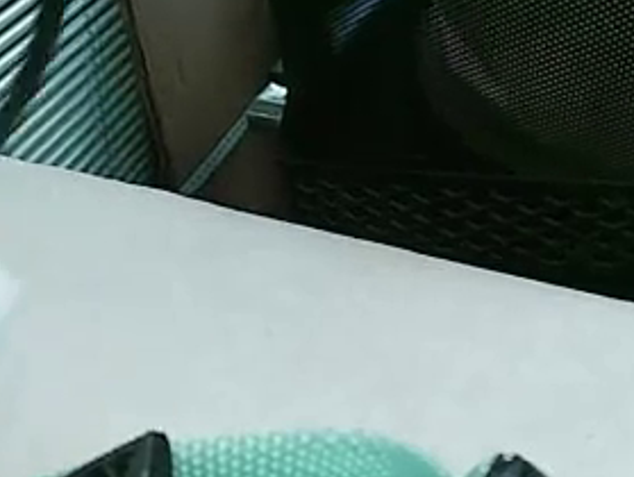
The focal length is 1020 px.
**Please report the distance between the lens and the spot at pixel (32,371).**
0.335 metres

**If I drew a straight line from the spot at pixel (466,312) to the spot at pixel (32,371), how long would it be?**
0.148 metres

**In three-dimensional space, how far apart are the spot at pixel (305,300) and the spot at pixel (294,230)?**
0.034 metres

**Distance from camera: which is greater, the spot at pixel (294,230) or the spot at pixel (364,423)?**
the spot at pixel (294,230)

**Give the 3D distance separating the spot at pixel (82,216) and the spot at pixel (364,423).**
0.136 metres

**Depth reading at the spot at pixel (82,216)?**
0.381 metres

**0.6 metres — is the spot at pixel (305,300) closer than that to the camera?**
yes

